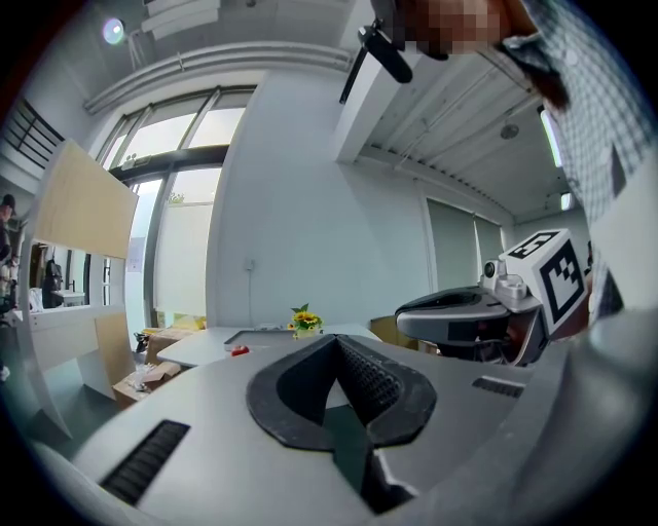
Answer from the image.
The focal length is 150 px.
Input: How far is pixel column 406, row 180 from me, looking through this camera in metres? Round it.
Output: The estimated depth of pixel column 406, row 180 from the camera is 1.8m.
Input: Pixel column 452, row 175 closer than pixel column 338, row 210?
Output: no
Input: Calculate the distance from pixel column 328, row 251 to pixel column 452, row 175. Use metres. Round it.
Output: The estimated distance from pixel column 452, row 175 to pixel column 328, row 251 is 2.3m.
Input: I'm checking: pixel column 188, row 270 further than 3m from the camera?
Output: no
